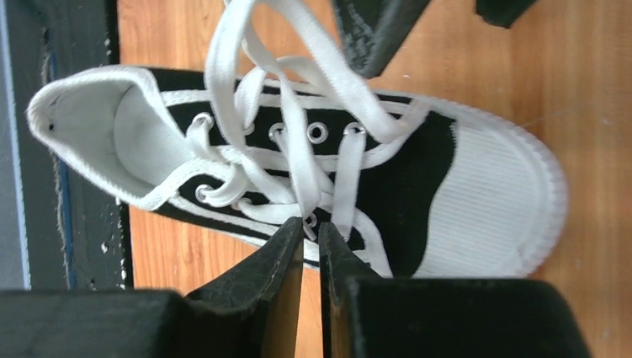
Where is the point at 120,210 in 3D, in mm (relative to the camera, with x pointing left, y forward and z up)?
(151, 281, -24)

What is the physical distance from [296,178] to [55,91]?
0.123 m

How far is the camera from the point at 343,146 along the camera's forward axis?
0.142 meters

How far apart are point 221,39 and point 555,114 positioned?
0.147 metres

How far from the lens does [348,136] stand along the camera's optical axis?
14.2cm

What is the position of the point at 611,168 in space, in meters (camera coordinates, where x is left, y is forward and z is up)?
(-0.129, 0.153, 0.004)

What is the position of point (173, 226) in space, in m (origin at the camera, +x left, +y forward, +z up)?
(0.101, 0.259, -0.034)

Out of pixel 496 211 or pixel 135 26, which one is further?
pixel 135 26

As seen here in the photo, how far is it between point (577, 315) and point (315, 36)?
16.8 centimetres

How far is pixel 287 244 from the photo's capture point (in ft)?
0.378

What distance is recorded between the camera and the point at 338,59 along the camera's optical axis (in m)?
0.113

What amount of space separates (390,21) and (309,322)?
0.185 meters

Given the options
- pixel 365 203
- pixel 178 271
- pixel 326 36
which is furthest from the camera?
pixel 178 271

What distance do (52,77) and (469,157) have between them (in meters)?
0.327

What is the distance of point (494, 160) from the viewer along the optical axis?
0.136 m

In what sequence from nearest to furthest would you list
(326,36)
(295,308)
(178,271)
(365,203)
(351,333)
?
(351,333) < (326,36) < (295,308) < (365,203) < (178,271)

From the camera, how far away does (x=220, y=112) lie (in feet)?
0.382

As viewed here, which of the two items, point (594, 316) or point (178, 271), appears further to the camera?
point (178, 271)

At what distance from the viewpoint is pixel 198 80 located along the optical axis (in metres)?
0.149

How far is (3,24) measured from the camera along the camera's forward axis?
32.0 centimetres

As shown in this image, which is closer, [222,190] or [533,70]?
[222,190]

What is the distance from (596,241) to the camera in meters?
0.156

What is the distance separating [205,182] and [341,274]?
0.269 ft
